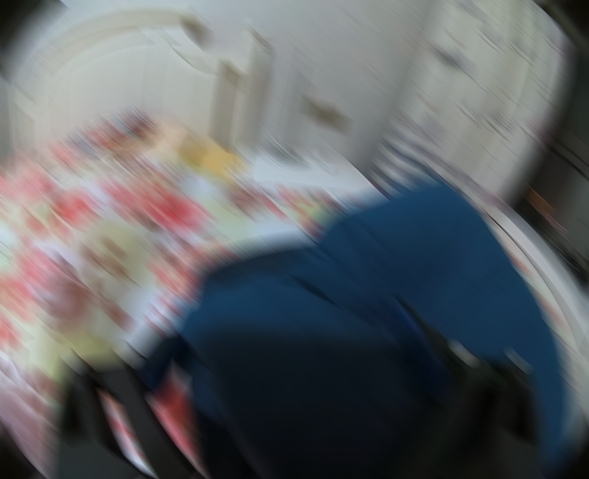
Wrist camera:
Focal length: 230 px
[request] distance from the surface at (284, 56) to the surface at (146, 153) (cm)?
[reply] 68.7 cm
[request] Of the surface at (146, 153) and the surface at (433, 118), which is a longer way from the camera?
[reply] the surface at (433, 118)
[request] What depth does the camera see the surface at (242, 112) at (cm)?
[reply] 82.2 cm
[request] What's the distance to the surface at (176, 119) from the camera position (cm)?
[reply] 78.3 cm
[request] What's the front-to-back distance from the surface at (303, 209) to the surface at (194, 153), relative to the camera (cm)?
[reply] 45.7 cm
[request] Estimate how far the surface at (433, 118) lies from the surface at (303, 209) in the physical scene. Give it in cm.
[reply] 79.1 cm
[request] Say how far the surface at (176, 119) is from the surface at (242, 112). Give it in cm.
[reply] 29.9 cm
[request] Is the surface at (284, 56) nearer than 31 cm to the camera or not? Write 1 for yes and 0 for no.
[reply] 0
